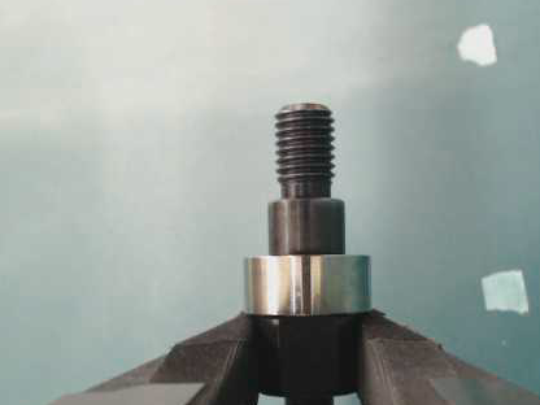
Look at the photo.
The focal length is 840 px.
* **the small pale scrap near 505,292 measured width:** 1.2 centimetres
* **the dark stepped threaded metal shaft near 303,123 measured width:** 1.0 centimetres
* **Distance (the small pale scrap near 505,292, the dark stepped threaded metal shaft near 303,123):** 10.3 centimetres
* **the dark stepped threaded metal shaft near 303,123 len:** 1.7 centimetres
